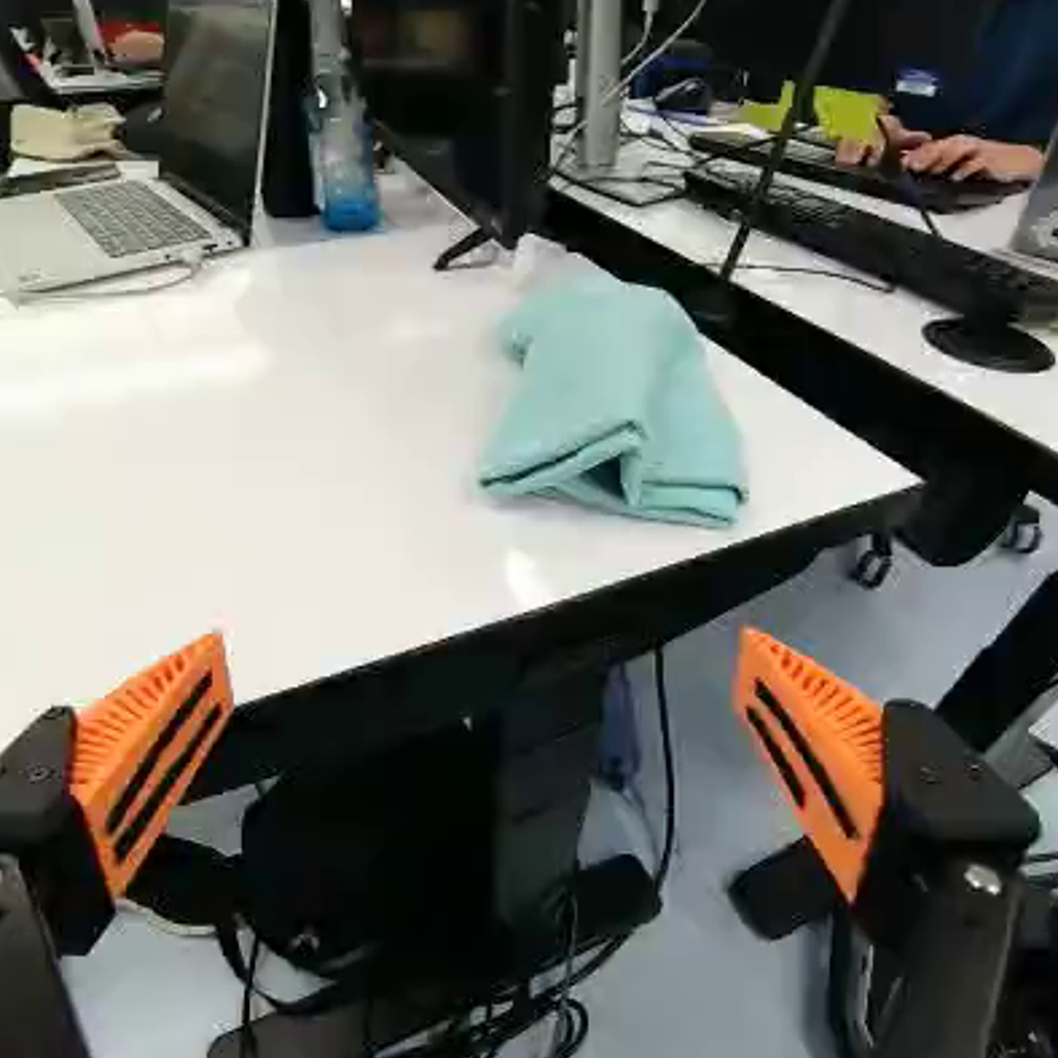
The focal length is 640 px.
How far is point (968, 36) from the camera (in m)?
0.520
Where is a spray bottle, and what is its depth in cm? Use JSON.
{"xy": [339, 135], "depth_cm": 66.8}
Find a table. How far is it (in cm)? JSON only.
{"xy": [232, 484], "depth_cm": 37.2}
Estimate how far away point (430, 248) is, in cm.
68.3
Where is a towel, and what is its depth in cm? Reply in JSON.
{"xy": [608, 404], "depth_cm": 35.3}
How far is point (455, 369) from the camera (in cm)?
48.2
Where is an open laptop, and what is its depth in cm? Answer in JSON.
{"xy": [127, 216], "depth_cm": 71.5}
